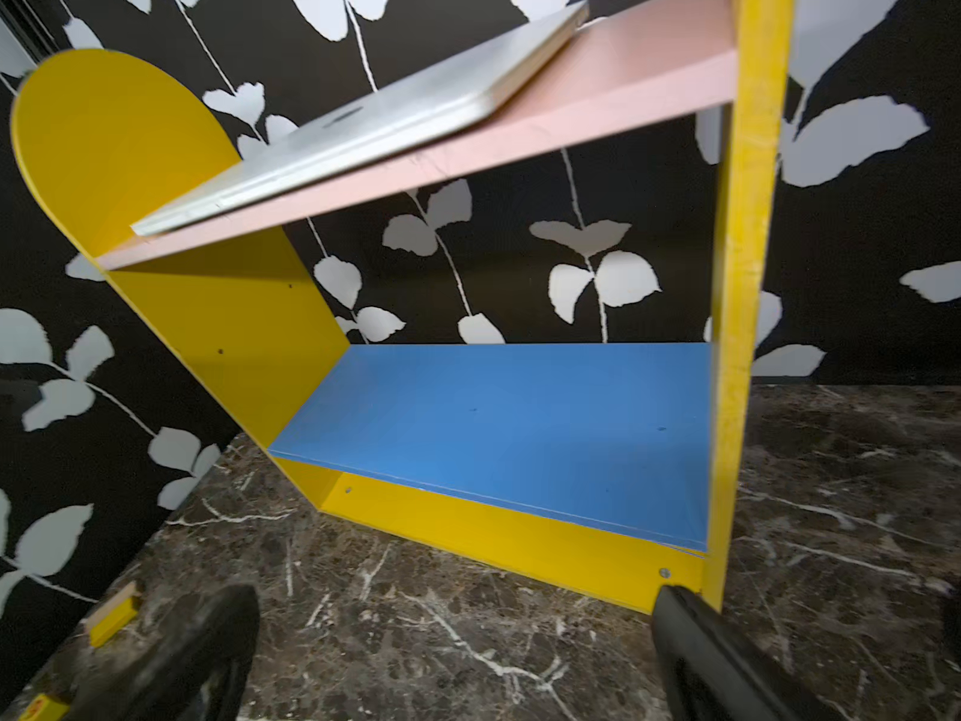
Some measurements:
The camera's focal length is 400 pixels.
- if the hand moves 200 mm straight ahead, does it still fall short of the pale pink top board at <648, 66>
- nope
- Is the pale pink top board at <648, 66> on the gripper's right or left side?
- right
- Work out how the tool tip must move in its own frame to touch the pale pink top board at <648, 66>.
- 66 mm to the right, 112 mm up, 102 mm forward
